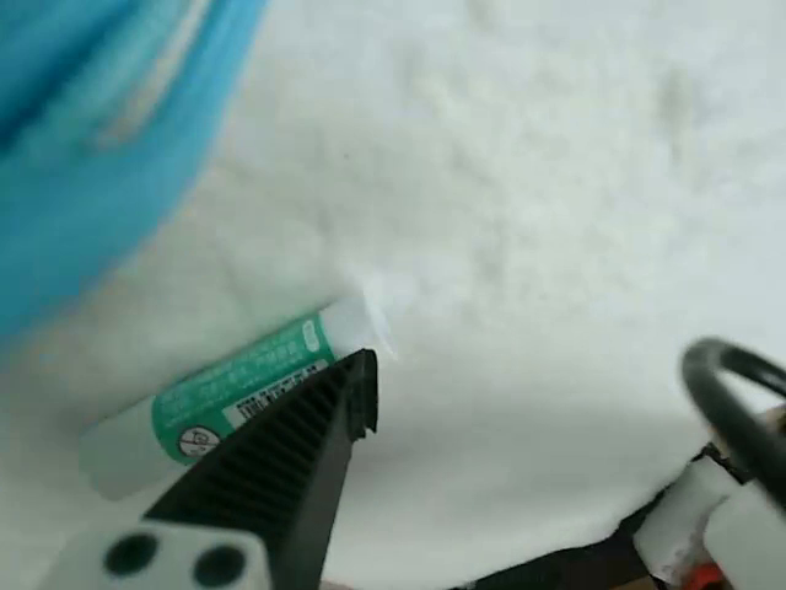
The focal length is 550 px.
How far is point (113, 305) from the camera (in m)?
0.131
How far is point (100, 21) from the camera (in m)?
0.096
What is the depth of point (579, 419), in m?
0.199
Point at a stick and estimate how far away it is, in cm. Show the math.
Location: (233, 381)
Edge pixels: (89, 473), (368, 326)
Size in pixels = sqrt((368 - 89)^2 + (473 - 326)^2) = 315 px
Real size ≈ 8.3 cm
Distance = focal length * real size / size in pixels = 550 * 8.3 / 315 = 14.5 cm
